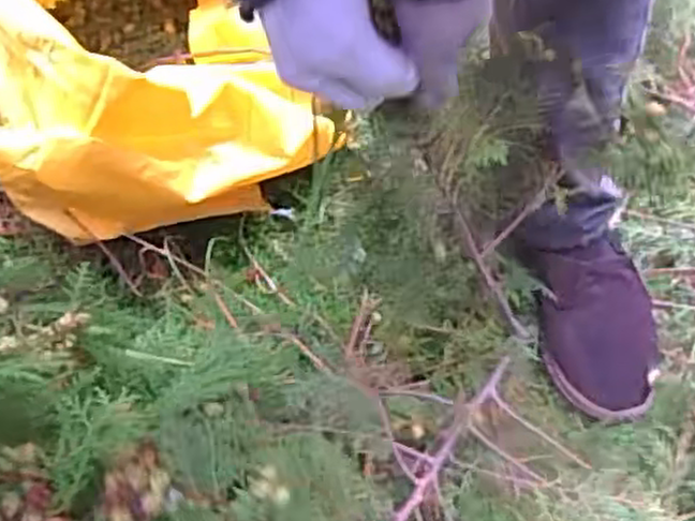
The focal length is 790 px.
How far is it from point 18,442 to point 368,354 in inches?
11.99

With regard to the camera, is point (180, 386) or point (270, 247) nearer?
point (180, 386)

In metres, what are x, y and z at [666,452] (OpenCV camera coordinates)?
(0.246, 0.149, 0.630)

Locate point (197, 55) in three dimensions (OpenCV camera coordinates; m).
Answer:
(-0.151, -0.206, 0.785)

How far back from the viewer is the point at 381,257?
54.9 cm

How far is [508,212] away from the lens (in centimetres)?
67.5

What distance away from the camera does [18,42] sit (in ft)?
1.915

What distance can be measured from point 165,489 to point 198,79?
1.133ft

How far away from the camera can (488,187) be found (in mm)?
671

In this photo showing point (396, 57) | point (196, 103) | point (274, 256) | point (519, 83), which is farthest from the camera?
point (274, 256)

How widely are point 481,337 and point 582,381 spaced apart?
9.8cm

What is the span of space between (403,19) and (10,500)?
1.114 ft

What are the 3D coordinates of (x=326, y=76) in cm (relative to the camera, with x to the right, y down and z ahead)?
(-1.2, -10.0, 42.9)

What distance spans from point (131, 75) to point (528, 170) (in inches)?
12.81

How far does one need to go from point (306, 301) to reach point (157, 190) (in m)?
0.170

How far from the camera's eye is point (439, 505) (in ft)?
1.894

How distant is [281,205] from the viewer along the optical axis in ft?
2.578

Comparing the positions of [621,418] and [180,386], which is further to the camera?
[621,418]

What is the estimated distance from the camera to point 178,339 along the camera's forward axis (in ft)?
2.255

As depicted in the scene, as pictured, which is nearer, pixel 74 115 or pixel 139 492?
pixel 139 492

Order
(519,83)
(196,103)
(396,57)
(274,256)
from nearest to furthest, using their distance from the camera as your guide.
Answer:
(396,57), (519,83), (196,103), (274,256)

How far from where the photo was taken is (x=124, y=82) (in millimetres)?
590

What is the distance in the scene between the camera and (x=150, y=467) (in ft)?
1.493
